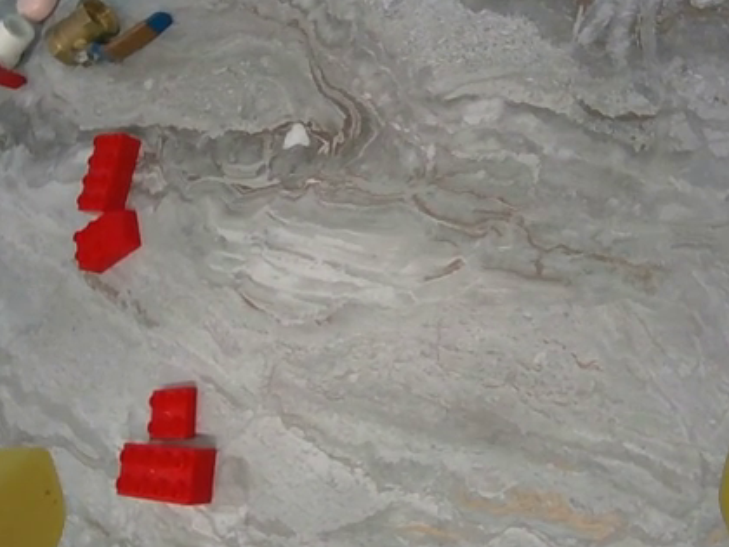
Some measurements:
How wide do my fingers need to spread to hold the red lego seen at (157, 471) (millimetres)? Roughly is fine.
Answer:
32
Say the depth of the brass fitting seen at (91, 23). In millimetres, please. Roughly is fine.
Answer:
578
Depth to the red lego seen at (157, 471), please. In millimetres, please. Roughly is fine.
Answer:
408
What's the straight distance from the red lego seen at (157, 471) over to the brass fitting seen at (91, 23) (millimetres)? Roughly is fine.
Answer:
380
